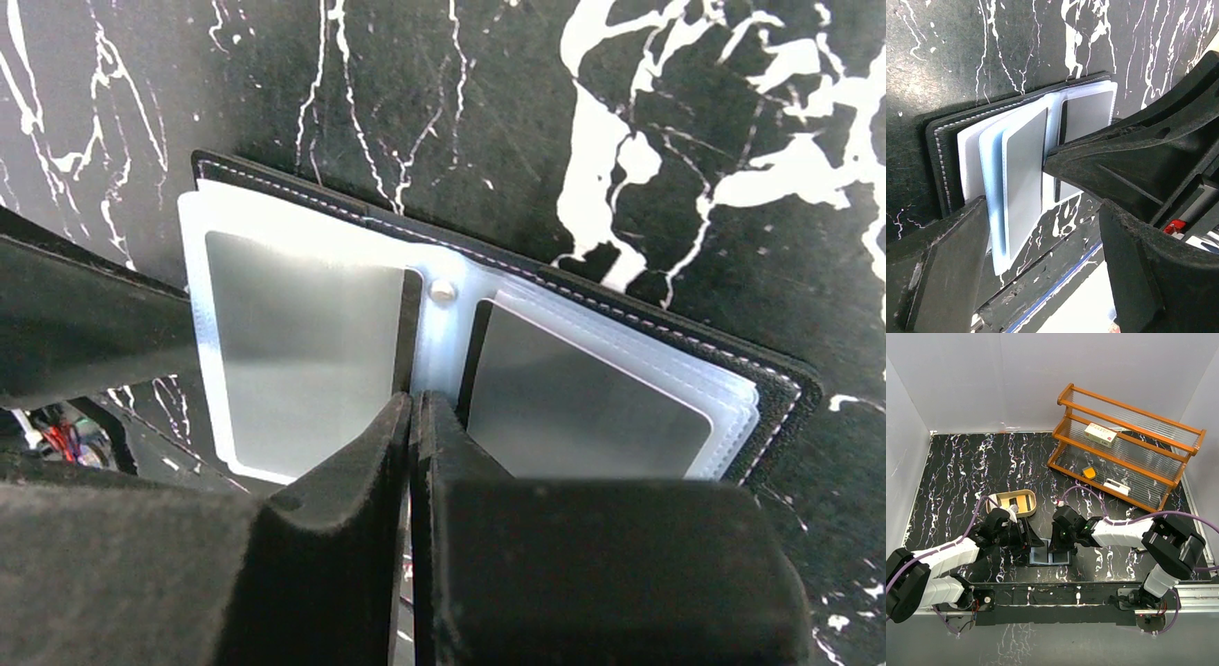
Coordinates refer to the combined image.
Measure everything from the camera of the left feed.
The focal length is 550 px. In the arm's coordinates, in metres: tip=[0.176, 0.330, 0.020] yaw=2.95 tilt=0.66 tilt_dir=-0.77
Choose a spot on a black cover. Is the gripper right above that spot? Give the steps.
Black cover: pixel (776, 382)
Spot straight below the gripper: (427, 389)
Offset right in the picture ≈ 0.079 m
Offset up in the picture ≈ 0.035 m
Picture right, in the arm's axes = (cos(yaw), sin(yaw)) = (cos(2.95), sin(2.95)) = (-0.982, 0.190)
Picture up, in the arm's axes = (-sin(yaw), cos(yaw)) = (-0.190, -0.982)
Move = offset right * picture right + offset up * picture up = 0.079 * (-0.982, 0.190) + 0.035 * (-0.190, -0.982) = (-0.084, -0.019) m
Target = tip + move = (0.176, 0.330) + (-0.084, -0.019) = (0.092, 0.311) m
Distance to move = sqrt((-0.084)^2 + (-0.019)^2) = 0.086 m
Lined up (within 0.02 m)? 0.086 >= 0.02, so no
